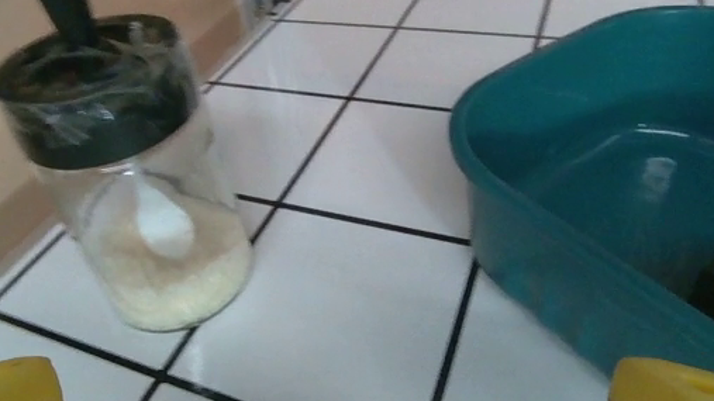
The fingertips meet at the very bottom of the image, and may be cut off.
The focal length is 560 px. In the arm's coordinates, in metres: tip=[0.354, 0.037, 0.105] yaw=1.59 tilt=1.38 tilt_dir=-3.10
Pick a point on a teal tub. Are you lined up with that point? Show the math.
Teal tub: pixel (616, 152)
Going straight down, the gripper lands: below the image
Gap right in the image ≈ 0.129 m
Gap up in the image ≈ 0.166 m
Image right, in the arm's axes = (cos(yaw), sin(yaw)) = (cos(1.59), sin(1.59)) = (-0.019, 1.000)
Image up, in the arm's axes = (-sin(yaw), cos(yaw)) = (-1.000, -0.019)
Move = gap right × image right + gap up × image up = 0.129 × (-0.019, 1.000) + 0.166 × (-1.000, -0.019) = (-0.168, 0.126) m
New position = tip + move = (0.354, 0.037) + (-0.168, 0.126) = (0.186, 0.163) m
Length of the move = √((-0.168)² + 0.126²) = 0.210 m
Lined up (within 0.02 m)? 0.210 ≥ 0.02, so no
